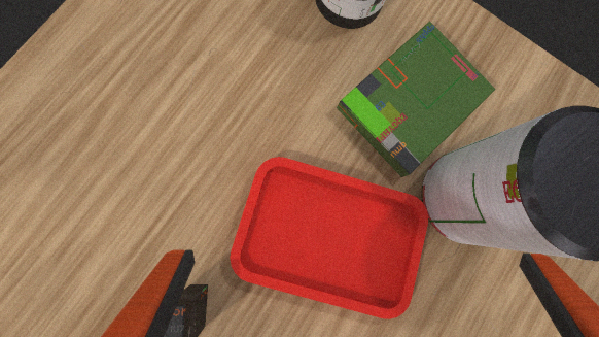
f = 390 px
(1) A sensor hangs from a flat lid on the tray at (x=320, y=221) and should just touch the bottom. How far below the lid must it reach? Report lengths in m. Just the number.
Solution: 0.009
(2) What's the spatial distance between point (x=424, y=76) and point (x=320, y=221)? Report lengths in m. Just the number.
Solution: 0.122
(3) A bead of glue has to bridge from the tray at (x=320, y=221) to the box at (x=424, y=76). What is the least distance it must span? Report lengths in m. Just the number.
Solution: 0.012
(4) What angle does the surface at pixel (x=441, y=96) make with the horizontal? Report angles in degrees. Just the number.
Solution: 0
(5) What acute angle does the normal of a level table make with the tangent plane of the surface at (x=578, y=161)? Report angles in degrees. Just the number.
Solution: 90
